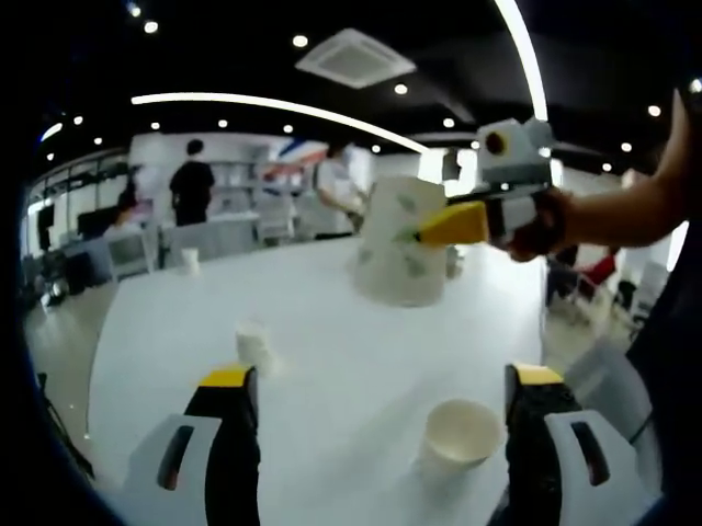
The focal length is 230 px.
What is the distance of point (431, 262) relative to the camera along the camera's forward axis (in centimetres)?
15.7

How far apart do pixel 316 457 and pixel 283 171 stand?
5.533m

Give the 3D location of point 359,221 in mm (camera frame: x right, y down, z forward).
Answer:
(-115, -333, 1607)

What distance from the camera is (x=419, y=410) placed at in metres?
0.292

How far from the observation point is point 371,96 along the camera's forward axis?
3.212 metres

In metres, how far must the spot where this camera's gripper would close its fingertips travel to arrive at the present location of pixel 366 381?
0.258

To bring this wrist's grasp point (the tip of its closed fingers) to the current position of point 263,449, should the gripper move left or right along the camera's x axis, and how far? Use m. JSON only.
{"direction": "left", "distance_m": 0.134}

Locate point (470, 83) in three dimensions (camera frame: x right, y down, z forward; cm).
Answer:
(131.1, -258.8, 228.5)

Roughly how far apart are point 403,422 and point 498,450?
143 millimetres

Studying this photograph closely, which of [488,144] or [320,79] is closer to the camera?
[488,144]

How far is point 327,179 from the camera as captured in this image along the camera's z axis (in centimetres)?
172.2

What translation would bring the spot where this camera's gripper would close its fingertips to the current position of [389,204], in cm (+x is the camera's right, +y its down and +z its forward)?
(1.2, -9.2, 2.2)

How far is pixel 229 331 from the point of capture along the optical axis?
0.422 metres

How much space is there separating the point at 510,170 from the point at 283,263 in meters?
0.880

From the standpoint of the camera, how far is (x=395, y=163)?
237.23 inches

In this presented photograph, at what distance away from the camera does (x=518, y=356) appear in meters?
0.405

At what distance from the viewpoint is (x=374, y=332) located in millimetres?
491

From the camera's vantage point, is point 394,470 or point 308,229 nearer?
point 394,470

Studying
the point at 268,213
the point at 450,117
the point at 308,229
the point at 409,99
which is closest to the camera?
the point at 308,229

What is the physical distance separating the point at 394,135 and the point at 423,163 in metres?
1.417

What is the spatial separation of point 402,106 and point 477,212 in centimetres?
454.6

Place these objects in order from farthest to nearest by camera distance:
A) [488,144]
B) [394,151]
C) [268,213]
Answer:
[394,151] > [268,213] > [488,144]

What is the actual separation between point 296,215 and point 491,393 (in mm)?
3030

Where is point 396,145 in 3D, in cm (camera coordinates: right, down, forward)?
(57.9, -347.0, 585.6)

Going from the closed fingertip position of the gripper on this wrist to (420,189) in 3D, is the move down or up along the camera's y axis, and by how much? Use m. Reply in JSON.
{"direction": "up", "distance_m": 0.102}

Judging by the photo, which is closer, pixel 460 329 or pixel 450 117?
pixel 460 329

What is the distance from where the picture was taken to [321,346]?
0.424m
